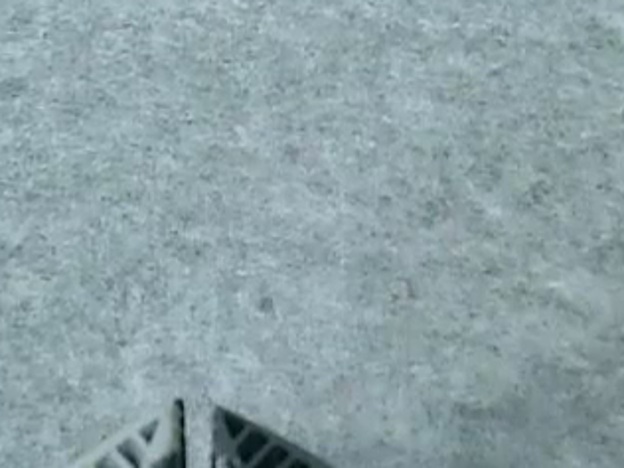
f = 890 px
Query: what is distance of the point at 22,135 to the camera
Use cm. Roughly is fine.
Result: about 23 cm
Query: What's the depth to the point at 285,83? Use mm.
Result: about 255 mm
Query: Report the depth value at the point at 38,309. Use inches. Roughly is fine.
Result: about 8 in
